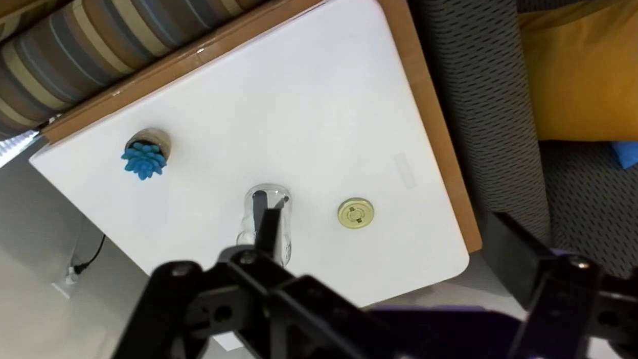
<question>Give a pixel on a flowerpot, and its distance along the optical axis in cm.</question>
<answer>(152, 140), 55.0 centimeters</answer>
